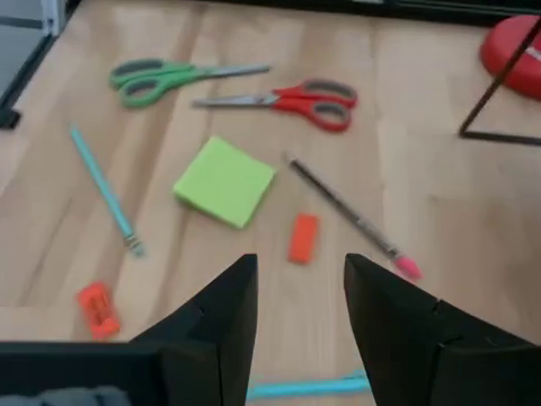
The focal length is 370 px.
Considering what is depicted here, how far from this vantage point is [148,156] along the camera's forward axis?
0.38 metres

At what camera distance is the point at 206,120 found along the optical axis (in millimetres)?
411

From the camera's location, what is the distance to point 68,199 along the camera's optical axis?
35.1 centimetres

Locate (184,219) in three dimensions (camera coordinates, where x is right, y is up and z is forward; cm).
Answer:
(-8.2, -1.6, 34.5)

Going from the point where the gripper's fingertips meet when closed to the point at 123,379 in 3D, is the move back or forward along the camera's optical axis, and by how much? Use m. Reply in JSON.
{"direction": "back", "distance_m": 0.074}

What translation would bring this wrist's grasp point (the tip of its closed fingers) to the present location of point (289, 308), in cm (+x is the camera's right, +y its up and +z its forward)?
(0.7, -6.9, 19.6)

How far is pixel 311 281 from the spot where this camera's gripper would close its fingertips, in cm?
21.7

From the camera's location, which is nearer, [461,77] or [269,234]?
[269,234]

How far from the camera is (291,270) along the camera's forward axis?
1.061 ft

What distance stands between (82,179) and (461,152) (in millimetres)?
402

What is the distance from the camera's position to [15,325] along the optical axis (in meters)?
0.29

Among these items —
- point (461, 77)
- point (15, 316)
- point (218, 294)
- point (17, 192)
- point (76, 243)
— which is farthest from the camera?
point (461, 77)

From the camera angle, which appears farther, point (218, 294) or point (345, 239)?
point (345, 239)

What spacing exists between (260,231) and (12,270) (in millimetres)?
220

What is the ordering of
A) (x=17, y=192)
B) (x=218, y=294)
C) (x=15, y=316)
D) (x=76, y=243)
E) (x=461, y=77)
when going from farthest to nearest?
(x=461, y=77)
(x=17, y=192)
(x=76, y=243)
(x=15, y=316)
(x=218, y=294)

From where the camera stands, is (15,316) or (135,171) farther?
(135,171)

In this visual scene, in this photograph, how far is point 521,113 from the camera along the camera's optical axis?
0.44 m

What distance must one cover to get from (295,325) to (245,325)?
0.23 metres

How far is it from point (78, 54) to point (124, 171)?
209 mm

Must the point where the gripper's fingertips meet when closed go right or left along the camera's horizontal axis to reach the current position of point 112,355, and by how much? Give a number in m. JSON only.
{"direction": "left", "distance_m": 0.024}

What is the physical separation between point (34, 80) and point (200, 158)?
25.3 centimetres

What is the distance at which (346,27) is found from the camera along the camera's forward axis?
51.3 cm

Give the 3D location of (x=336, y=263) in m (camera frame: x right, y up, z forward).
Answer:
(0.059, -0.054, 0.328)

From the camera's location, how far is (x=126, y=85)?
423mm

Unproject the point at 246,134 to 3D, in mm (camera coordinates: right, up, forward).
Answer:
(-27, 75, 402)

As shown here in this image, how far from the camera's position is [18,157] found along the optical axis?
1.226 ft

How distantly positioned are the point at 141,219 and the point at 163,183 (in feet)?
0.15
